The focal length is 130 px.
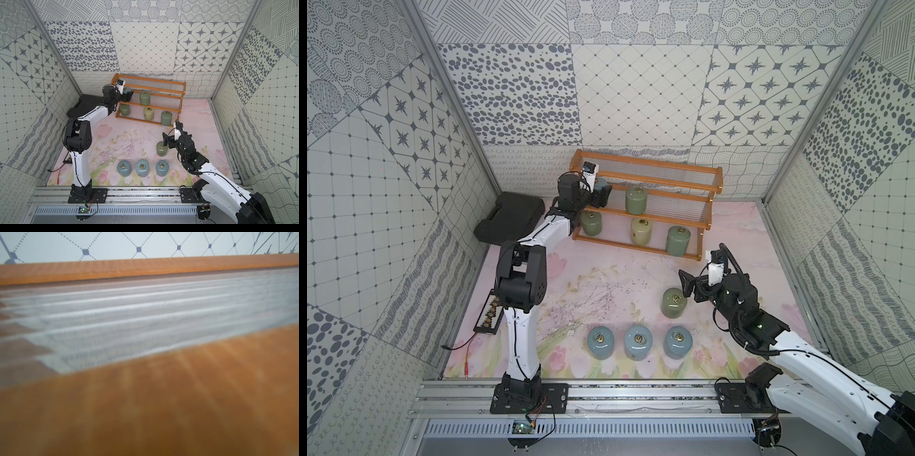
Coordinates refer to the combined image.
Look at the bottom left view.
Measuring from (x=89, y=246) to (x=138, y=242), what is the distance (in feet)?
0.216

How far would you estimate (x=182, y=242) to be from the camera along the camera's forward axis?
196mm

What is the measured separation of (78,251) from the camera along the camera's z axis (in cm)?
15.3

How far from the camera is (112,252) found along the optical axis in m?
0.167

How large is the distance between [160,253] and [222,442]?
223mm

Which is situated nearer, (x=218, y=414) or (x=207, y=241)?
(x=218, y=414)

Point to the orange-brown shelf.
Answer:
[150, 266]

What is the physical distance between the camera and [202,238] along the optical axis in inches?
8.14

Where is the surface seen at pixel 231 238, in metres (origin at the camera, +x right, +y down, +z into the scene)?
(0.155, -0.188, 0.230)

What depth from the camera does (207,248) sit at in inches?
8.70

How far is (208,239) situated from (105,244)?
17.5 centimetres

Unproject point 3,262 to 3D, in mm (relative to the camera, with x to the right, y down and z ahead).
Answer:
(-152, -79, 134)

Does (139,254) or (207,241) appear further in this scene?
(207,241)

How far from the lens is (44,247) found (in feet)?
0.456

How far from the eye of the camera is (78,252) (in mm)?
153

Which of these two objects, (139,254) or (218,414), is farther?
(139,254)

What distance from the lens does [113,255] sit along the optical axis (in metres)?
0.170
